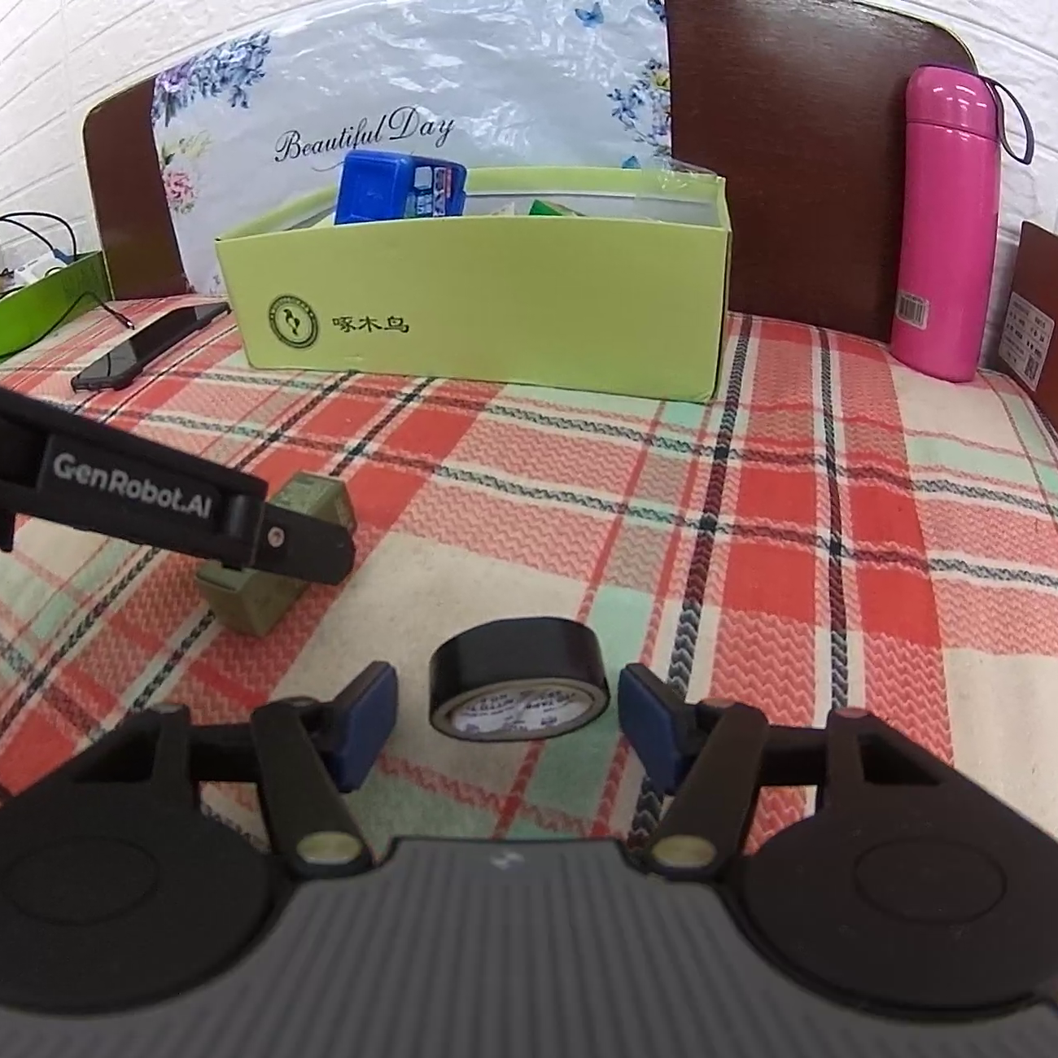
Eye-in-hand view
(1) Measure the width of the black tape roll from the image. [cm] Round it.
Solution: 4 cm
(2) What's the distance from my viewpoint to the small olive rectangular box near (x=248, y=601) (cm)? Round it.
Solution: 17 cm
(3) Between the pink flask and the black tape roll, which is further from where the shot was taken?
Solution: the pink flask
